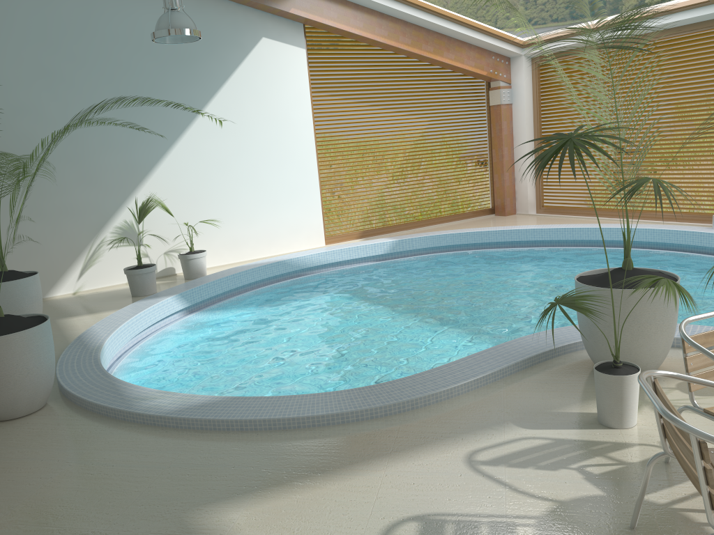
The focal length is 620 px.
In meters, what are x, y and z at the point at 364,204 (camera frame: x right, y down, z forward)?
(0.21, -1.85, 18.09)

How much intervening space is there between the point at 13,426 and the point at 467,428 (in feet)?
10.2

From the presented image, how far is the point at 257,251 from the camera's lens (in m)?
9.99

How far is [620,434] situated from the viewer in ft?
11.2

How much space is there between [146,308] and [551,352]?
4.55 meters

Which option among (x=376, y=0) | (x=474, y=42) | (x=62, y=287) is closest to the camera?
(x=62, y=287)

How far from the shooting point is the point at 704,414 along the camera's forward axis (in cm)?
283

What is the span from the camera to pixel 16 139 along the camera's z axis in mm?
8006

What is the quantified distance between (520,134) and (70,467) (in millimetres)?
10512

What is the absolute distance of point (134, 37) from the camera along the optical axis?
28.3 ft

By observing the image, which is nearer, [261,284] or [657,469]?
[657,469]

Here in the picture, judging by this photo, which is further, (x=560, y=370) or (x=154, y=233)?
(x=154, y=233)

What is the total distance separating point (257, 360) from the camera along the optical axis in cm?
596

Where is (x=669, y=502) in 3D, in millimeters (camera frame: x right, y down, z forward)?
(1403, 1058, 2780)

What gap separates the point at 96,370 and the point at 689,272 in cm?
691

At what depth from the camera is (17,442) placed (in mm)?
4012

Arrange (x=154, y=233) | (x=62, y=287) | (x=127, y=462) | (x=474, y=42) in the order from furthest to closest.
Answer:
1. (x=474, y=42)
2. (x=154, y=233)
3. (x=62, y=287)
4. (x=127, y=462)

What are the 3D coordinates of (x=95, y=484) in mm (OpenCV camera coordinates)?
(-1438, 1193, 3395)

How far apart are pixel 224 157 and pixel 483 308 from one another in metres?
4.79

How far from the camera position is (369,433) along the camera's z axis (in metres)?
3.70

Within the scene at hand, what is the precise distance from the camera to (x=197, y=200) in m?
9.37

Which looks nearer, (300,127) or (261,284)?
(261,284)

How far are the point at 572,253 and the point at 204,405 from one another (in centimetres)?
702
